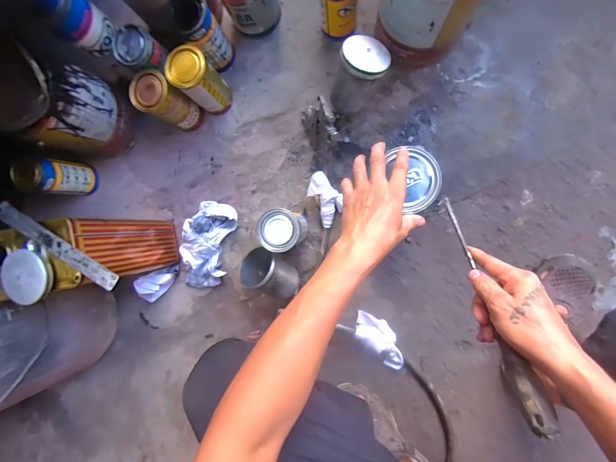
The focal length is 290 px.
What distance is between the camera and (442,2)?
1.373ft

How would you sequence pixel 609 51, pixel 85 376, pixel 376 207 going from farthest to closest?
pixel 85 376, pixel 609 51, pixel 376 207

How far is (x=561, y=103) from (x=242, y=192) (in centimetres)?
64.5

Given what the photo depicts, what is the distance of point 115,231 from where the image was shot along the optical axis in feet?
1.681

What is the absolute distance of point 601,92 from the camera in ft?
1.758

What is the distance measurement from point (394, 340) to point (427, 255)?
0.182 meters

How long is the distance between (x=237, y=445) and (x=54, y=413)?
76.0 cm

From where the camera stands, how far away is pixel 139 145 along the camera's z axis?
27.14 inches

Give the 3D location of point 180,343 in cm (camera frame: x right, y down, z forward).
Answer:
(-29.5, 26.1, 66.6)

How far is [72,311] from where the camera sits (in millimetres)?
557

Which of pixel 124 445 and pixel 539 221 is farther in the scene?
pixel 124 445

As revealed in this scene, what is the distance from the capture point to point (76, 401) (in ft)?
2.297

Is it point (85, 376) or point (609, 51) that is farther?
point (85, 376)

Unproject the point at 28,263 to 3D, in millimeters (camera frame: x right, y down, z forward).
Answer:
(-395, 46, 407)

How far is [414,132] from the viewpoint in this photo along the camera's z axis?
585 mm

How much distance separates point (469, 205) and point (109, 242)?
671 millimetres

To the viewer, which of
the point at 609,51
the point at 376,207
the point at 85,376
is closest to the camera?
the point at 376,207

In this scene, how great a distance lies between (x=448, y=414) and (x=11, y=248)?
2.793 feet

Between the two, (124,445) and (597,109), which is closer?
(597,109)

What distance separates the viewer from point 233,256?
638mm

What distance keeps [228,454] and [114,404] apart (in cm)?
62.8

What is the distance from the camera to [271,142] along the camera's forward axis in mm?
627

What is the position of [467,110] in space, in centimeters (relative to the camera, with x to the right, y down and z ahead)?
(31.5, -23.9, 57.0)
